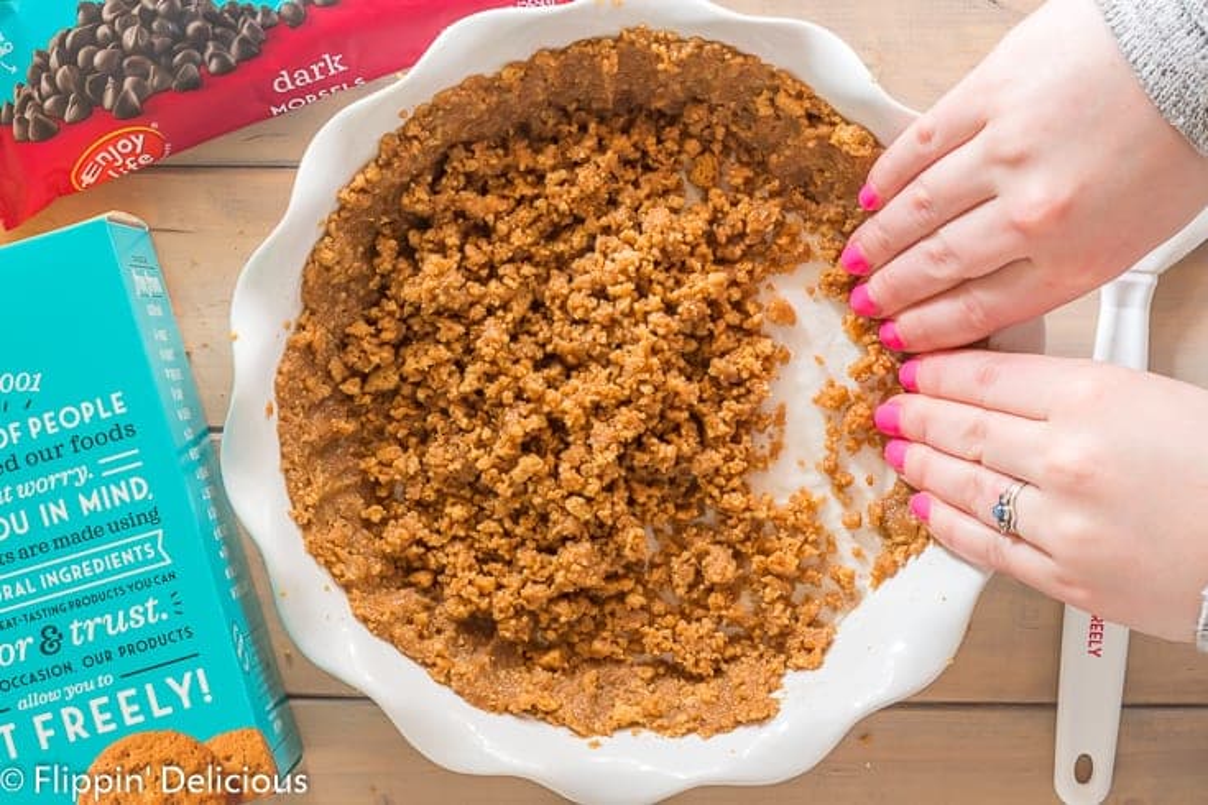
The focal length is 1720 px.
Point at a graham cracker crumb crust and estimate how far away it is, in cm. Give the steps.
Position in the image: (587, 388)
Opposite edges: (572, 728), (602, 43)
Apparent size = √((602 - 572)² + (728 - 43)²) = 686 px
True size ≈ 23.0 cm
Depth = focal length × true size / apparent size = 1720 × 23.0 / 686 = 57.7 cm
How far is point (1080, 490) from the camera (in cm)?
51.8
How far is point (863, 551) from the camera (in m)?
0.589
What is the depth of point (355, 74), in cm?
59.8
